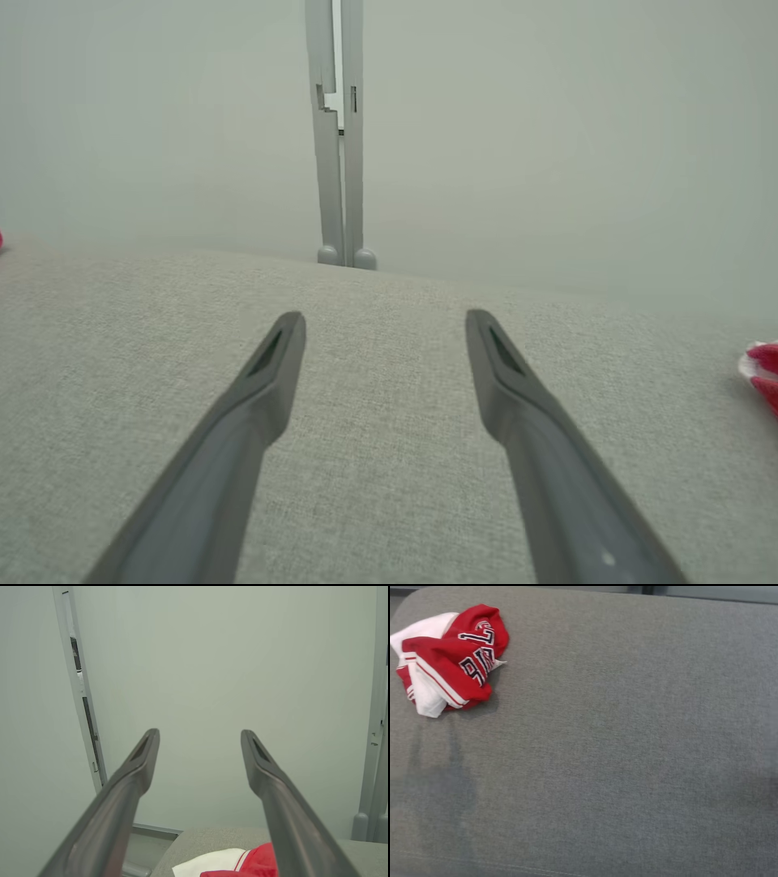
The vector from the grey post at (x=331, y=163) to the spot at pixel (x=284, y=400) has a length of 613 millimetres.
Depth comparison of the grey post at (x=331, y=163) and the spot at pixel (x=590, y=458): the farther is the grey post at (x=331, y=163).
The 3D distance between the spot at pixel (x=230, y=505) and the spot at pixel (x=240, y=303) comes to 276 millimetres.
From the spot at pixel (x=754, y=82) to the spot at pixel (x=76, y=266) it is 802 millimetres.
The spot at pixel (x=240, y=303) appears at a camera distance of 320 millimetres.
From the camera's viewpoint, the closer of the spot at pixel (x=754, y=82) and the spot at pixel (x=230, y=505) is the spot at pixel (x=230, y=505).
